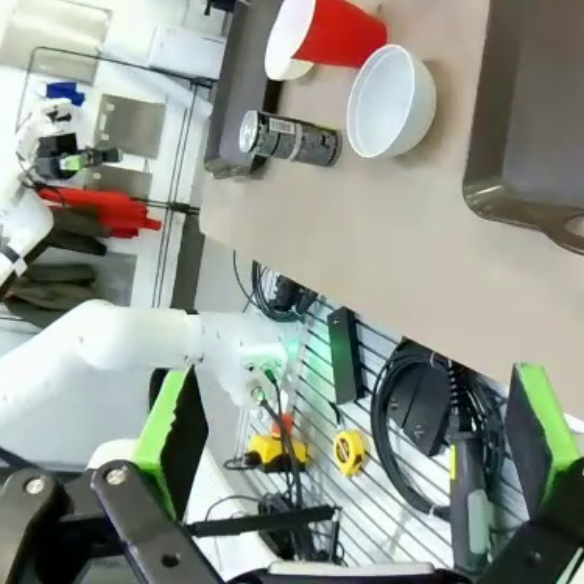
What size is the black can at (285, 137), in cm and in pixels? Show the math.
Real span ≈ 12.1 cm
Edges: (241, 130), (339, 147)
Span in the image = sqrt((339 - 241)^2 + (147 - 130)^2) = 99 px
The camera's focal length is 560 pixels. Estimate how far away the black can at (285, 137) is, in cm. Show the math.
Distance = focal length * real span / span in the image = 560 * 12.1 / 99 = 68.4 cm
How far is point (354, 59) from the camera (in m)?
0.623
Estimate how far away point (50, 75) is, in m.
3.294
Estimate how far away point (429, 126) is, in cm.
51.6
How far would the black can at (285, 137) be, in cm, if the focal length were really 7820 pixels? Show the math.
Distance = focal length * real span / span in the image = 7820 * 12.1 / 99 = 955.8 cm
